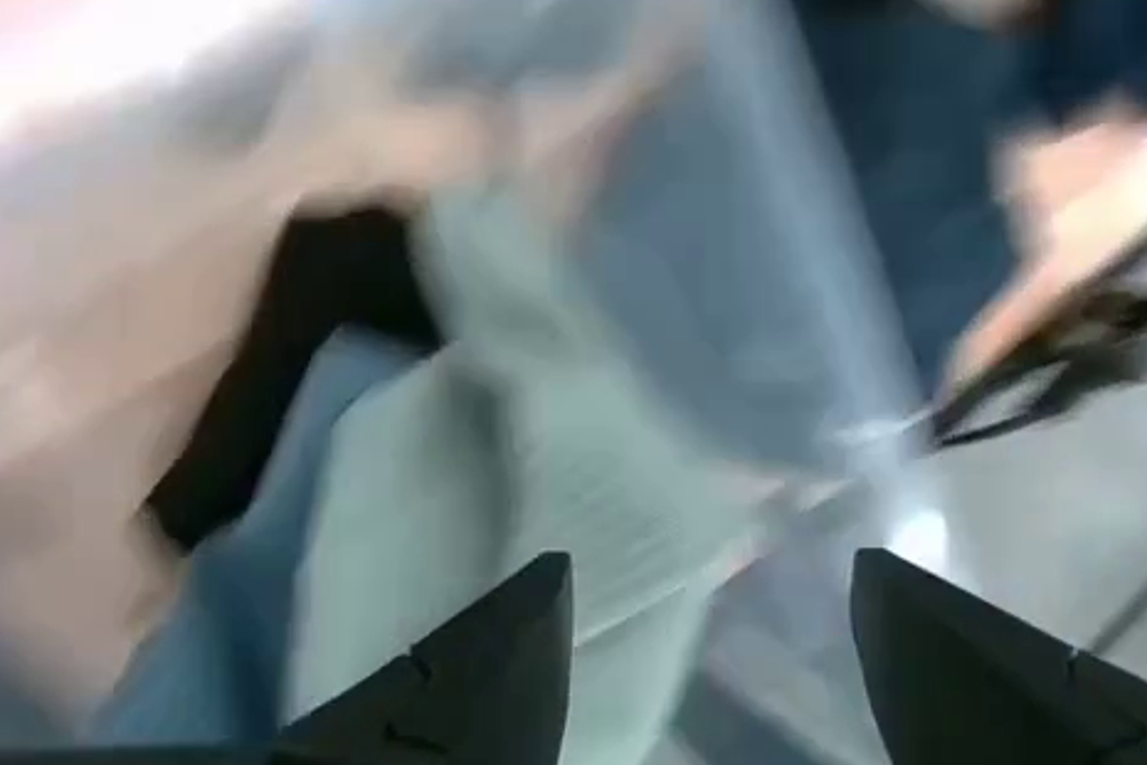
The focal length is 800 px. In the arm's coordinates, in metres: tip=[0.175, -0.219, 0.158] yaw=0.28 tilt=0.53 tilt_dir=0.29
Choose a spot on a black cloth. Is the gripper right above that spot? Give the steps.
Black cloth: at (339, 280)
Spot straight below the gripper: (397, 347)
Offset right in the picture ≈ -0.014 m
Offset up in the picture ≈ 0.021 m
Picture right, in the arm's axes = (cos(yaw), sin(yaw)) = (cos(0.28), sin(0.28)) = (0.961, 0.276)
Picture up, in the arm's axes = (-sin(yaw), cos(yaw)) = (-0.276, 0.961)
Move = offset right * picture right + offset up * picture up = -0.014 * (0.961, 0.276) + 0.021 * (-0.276, 0.961) = (-0.019, 0.016) m
Goal = tip + move = (0.175, -0.219) + (-0.019, 0.016) = (0.156, -0.203) m
Distance to move = sqrt((-0.019)^2 + 0.016^2) = 0.025 m
Lined up (within 0.02 m)? 0.025 >= 0.02, so no
